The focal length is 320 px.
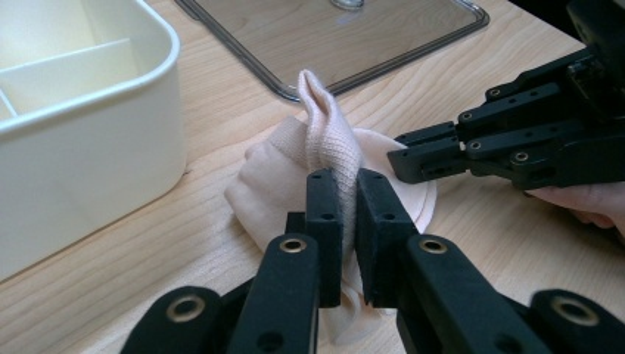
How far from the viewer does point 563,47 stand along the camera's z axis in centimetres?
36.8

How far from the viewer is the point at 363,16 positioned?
316 millimetres

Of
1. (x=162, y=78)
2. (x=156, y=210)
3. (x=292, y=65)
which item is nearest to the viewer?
(x=162, y=78)

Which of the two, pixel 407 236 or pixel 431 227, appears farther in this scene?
pixel 431 227

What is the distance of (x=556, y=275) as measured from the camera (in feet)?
0.611

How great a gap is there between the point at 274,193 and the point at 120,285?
79 mm

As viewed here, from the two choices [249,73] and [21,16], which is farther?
[249,73]

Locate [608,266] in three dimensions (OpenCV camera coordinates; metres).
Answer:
(0.183, 0.055, 0.197)

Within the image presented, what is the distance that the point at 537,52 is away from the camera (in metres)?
0.348

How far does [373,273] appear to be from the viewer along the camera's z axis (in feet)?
0.259

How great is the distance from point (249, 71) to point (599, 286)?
0.863 feet

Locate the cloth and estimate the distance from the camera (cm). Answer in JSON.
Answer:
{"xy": [332, 143], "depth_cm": 10.8}

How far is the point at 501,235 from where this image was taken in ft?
0.640

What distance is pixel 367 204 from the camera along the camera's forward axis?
0.086m

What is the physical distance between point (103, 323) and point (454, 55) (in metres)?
0.338

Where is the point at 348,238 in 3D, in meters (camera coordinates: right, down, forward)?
(0.011, 0.019, 0.098)

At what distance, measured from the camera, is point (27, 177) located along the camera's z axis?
10.1cm

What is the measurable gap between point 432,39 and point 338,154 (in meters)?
0.273
